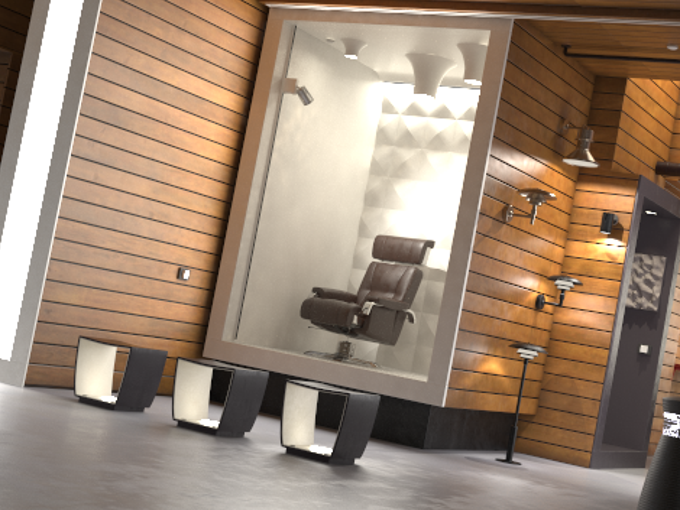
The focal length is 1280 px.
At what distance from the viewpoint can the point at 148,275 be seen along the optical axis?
8.99 meters

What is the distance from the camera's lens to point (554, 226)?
32.5 feet

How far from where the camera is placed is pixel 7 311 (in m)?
8.25

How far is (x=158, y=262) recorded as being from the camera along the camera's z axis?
29.7 feet

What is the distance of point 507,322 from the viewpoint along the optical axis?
30.5 feet

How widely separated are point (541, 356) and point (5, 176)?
4.27m

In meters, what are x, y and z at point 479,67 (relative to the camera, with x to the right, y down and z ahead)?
(1.02, -1.37, 9.31)

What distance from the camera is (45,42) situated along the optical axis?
842 centimetres

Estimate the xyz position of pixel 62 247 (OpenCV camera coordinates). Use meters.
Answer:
(-1.76, -0.05, 8.24)

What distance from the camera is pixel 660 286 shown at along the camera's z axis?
11.0m

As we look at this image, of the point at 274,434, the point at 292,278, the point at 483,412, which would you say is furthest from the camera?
the point at 292,278

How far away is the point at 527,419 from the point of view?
396 inches

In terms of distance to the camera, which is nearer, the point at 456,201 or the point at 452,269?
the point at 452,269

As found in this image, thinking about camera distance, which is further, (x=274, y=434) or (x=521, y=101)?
(x=521, y=101)

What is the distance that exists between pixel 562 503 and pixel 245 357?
3151mm

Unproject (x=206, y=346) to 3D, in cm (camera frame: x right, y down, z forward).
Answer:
(-99, 68, 959)

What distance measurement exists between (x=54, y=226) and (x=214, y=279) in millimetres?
1769

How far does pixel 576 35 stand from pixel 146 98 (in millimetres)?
3041

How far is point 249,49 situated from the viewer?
9.64 metres

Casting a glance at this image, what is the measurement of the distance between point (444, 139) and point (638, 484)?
131 inches

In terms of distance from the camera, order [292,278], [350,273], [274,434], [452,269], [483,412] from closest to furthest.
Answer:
[274,434], [452,269], [483,412], [292,278], [350,273]

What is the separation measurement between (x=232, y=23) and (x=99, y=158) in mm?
1660

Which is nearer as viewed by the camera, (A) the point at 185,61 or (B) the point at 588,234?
(A) the point at 185,61
